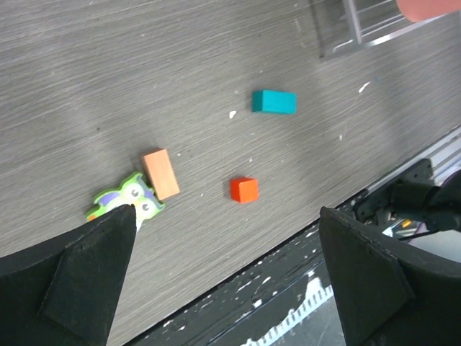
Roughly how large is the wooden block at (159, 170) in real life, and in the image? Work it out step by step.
Actual span ≈ 4.9 cm
Edge pixels: (153, 152), (168, 197)
Span in pixels = √((168 - 153)² + (197 - 152)²) = 47 px
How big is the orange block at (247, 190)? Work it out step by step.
Actual span ≈ 3.3 cm
Edge pixels: (230, 190), (258, 190)
Span in pixels = 258 - 230 = 28 px
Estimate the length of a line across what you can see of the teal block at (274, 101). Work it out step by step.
Actual span ≈ 5.5 cm
Edge pixels: (253, 100), (295, 103)
Span in pixels = √((295 - 253)² + (103 - 100)²) = 42 px
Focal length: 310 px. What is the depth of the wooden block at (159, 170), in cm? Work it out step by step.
Distance from the camera = focal length × actual span / span in pixels = 310 × 4.9 / 47 = 32.3 cm
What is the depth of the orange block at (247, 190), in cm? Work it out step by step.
Distance from the camera = focal length × actual span / span in pixels = 310 × 3.3 / 28 = 36.5 cm
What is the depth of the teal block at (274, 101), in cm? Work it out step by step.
Distance from the camera = focal length × actual span / span in pixels = 310 × 5.5 / 42 = 40.6 cm
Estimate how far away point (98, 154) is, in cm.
31.7
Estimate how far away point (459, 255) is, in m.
0.66
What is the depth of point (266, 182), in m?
0.41
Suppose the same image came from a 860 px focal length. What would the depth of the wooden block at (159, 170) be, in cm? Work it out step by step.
Distance from the camera = focal length × actual span / span in pixels = 860 × 4.9 / 47 = 89.7 cm
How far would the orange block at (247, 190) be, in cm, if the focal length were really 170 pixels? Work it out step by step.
Distance from the camera = focal length × actual span / span in pixels = 170 × 3.3 / 28 = 20.0 cm
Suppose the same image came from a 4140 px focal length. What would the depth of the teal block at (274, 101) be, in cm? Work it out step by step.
Distance from the camera = focal length × actual span / span in pixels = 4140 × 5.5 / 42 = 542.1 cm
